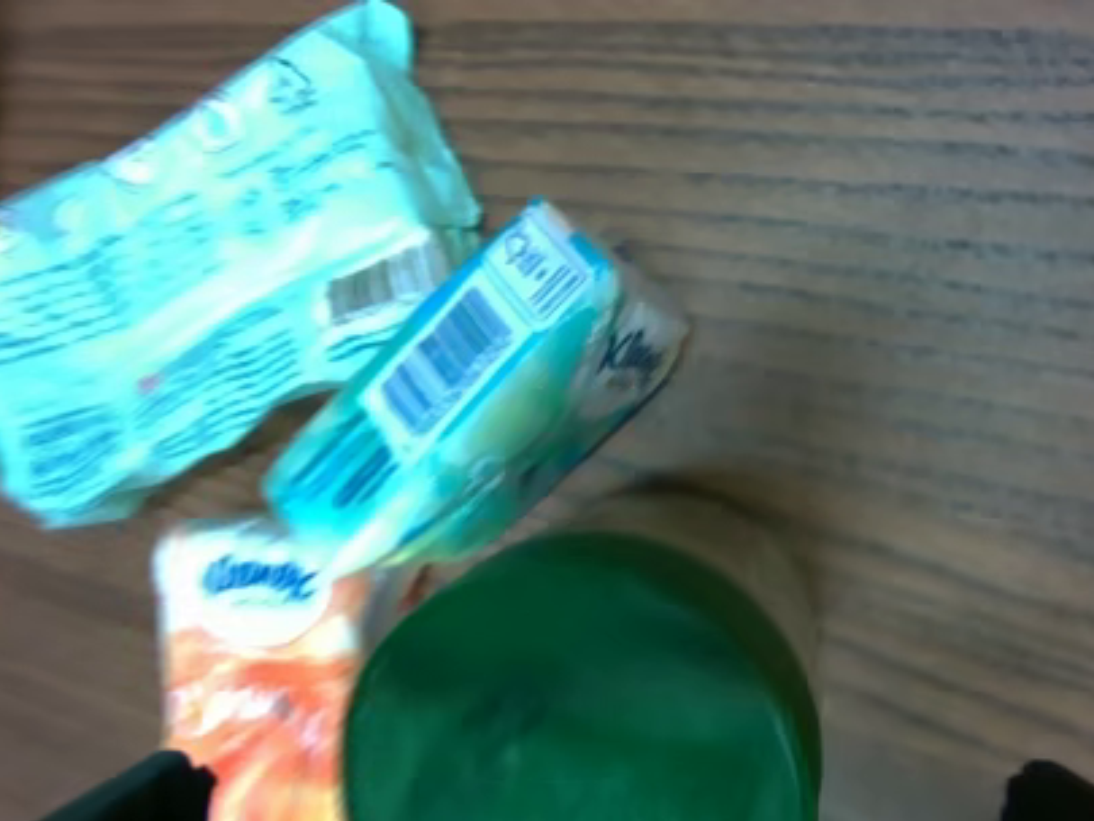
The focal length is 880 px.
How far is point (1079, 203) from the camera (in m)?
0.172
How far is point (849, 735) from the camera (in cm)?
19.1
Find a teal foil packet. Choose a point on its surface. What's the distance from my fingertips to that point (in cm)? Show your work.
Where the fingertips would meet: pixel (625, 804), depth ~ 9.5 cm
Teal foil packet: pixel (187, 284), depth ~ 18.6 cm
Forward = object depth - fingertip depth = 18.6 - 9.5 = 9.1 cm
Right of the fingertips ~ -9.3 cm
Down from the fingertips ~ -7.7 cm
Total distance = sqrt(forward**2 + right**2 + down**2) = sqrt(9.1**2 + (-9.3)**2 + (-7.7)**2) = 15.1 cm
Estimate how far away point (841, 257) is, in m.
0.182
